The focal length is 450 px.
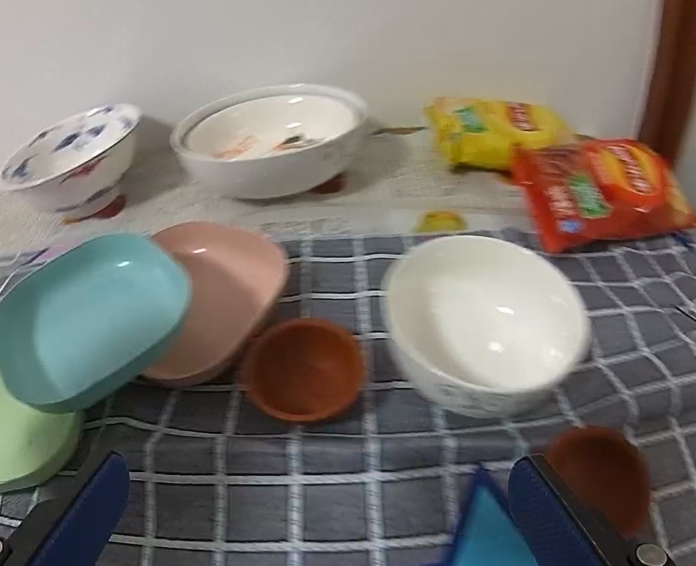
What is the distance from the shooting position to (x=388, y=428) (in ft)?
0.850

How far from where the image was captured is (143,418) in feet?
0.833

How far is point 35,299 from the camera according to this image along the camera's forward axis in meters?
0.286

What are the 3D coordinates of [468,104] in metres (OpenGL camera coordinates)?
(0.135, 0.200, -0.464)

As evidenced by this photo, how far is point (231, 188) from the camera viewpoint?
1.309 ft

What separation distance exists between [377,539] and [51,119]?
618 mm

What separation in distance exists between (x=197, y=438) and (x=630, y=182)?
0.417 m

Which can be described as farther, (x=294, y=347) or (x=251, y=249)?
(x=251, y=249)

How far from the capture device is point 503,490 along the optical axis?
0.226 m

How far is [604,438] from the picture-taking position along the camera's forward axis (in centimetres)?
21.7

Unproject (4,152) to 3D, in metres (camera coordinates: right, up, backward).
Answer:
(-0.493, 0.207, -0.500)

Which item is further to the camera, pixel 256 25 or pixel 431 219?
pixel 256 25

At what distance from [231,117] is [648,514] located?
539mm

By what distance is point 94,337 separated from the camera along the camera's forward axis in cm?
27.4

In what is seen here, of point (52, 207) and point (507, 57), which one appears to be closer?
point (52, 207)

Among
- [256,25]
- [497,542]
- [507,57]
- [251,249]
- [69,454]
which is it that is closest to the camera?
[497,542]

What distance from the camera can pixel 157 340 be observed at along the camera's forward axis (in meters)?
0.238

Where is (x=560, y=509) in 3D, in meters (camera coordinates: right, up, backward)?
(0.047, -0.047, -0.081)

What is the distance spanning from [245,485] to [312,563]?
59mm

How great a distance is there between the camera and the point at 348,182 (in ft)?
1.498

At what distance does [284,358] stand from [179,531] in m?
0.125

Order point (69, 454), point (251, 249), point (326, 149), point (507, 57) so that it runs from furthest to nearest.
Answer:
point (507, 57) > point (326, 149) > point (251, 249) > point (69, 454)

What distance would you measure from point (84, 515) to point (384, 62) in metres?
0.543
